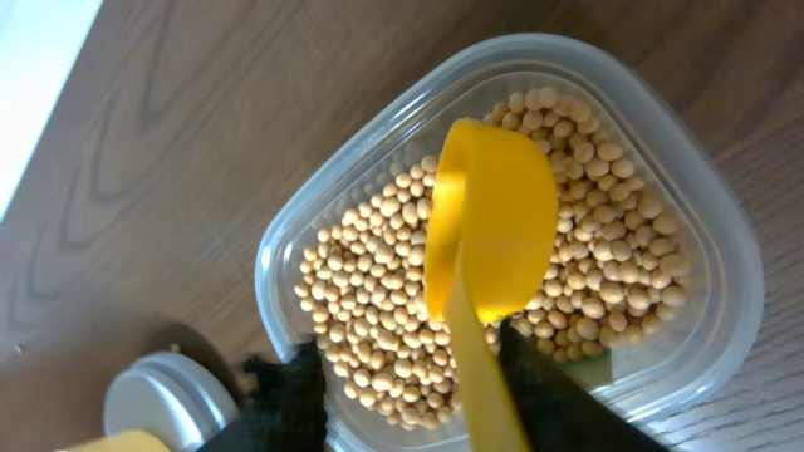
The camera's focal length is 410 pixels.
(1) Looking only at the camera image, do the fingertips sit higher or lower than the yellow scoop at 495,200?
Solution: lower
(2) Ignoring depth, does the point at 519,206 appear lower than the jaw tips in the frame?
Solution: no
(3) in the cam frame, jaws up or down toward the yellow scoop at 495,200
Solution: up
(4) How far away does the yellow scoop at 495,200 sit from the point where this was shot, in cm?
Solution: 10.9
